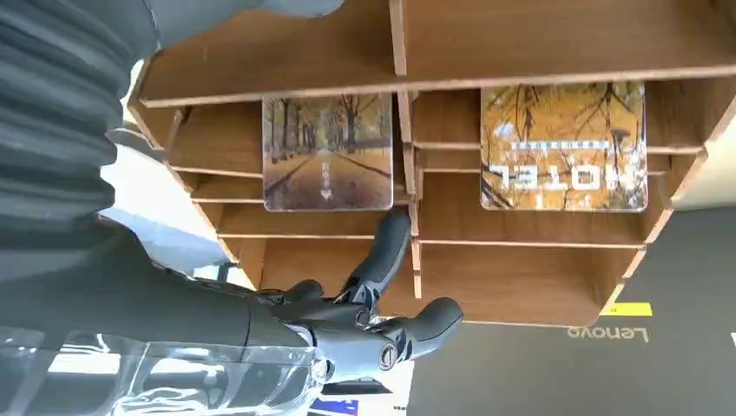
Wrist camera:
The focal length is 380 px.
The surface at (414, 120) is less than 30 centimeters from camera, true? yes
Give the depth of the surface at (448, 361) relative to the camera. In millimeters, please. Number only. 378
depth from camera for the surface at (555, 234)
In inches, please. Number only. 6.9
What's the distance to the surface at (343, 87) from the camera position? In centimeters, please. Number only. 13.8
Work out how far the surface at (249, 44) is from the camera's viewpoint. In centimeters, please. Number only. 15.8
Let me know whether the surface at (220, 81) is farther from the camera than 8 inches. no
